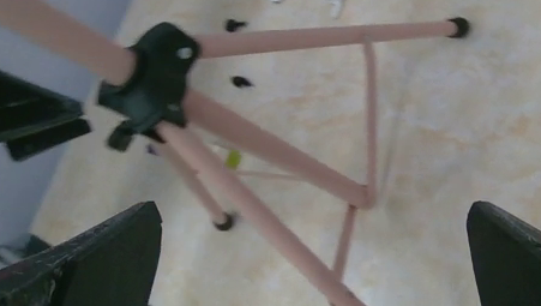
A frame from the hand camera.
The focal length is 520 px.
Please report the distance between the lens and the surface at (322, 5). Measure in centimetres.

Depth: 60.6 centimetres.

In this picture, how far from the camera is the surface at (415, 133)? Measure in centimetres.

Close to 47.3 centimetres.

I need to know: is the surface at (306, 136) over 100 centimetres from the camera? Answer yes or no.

no

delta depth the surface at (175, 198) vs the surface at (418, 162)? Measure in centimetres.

Estimated 18.8 centimetres.

